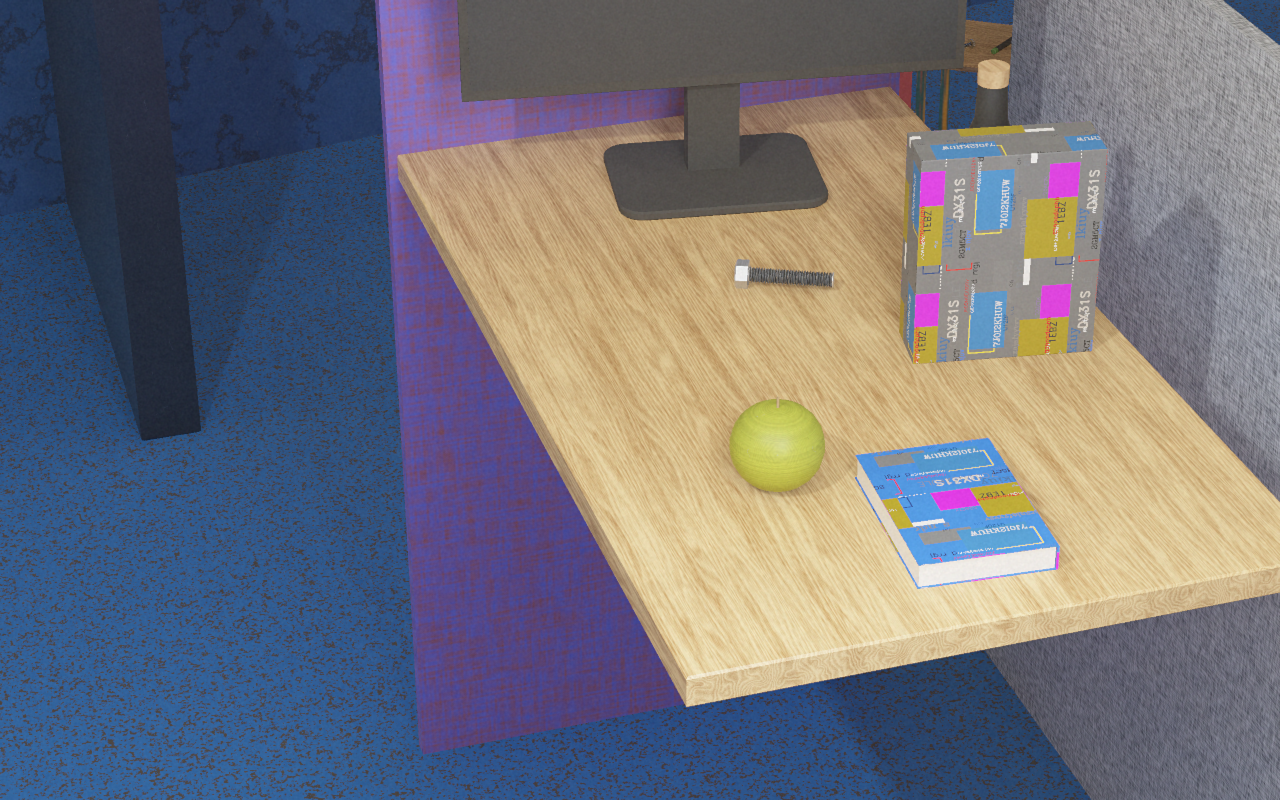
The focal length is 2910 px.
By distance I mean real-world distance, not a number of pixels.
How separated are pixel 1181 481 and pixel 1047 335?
0.804 ft

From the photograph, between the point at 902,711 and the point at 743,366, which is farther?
the point at 902,711

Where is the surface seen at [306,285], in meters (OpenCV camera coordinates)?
(-0.525, -0.180, 4.583)

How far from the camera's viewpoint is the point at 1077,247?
268.7 cm

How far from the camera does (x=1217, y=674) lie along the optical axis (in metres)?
3.056

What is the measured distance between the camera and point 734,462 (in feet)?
8.266

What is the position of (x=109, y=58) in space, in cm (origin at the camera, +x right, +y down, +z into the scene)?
(-70.7, -45.5, 387.7)

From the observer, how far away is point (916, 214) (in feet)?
8.728

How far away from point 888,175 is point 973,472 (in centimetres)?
63.7

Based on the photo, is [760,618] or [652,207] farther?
[652,207]

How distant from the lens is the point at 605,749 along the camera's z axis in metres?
3.539

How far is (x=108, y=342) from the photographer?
443.0 cm

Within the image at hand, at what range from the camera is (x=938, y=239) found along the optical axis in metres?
2.664

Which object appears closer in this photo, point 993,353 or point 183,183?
point 993,353

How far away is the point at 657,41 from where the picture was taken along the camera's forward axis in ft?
9.771

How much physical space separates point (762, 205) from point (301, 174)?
6.761 feet

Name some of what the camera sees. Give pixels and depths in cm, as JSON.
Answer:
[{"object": "bolt", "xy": [778, 276], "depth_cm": 284.9}, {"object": "monitor", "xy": [710, 78], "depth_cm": 300.8}]

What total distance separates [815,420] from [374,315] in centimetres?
206.3
